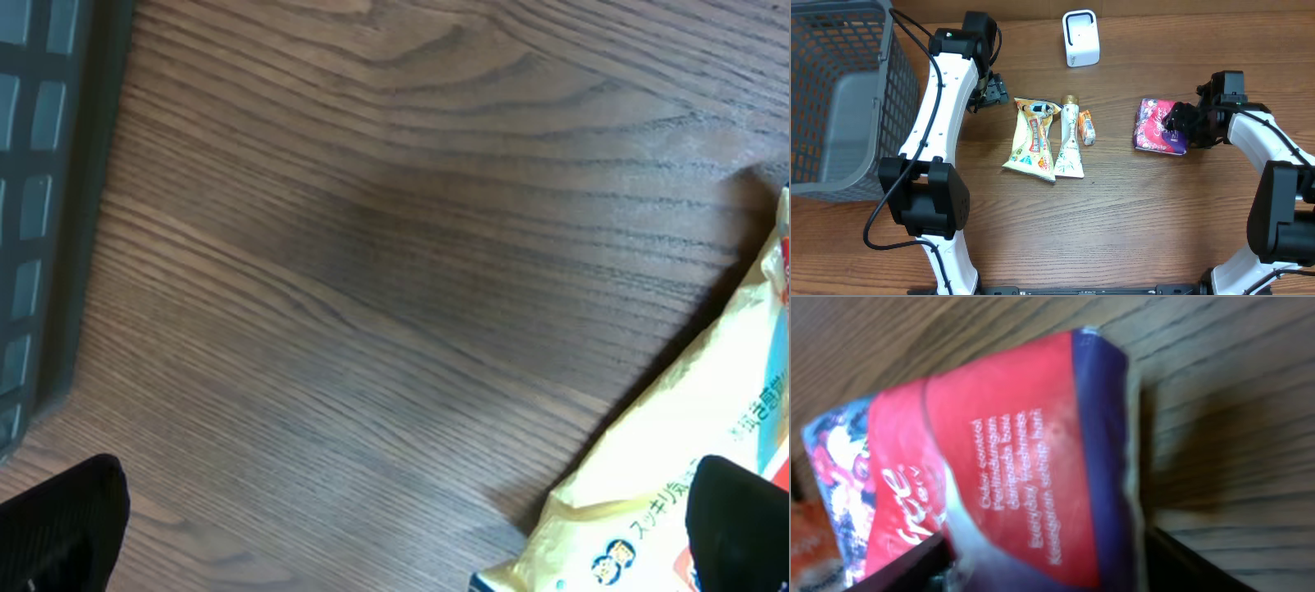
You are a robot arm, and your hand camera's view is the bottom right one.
> Is the red-and-purple packet at pixel 1036,461 at a distance of less than 0.03 meters from the tips of the gripper fingers? (Y/N)
N
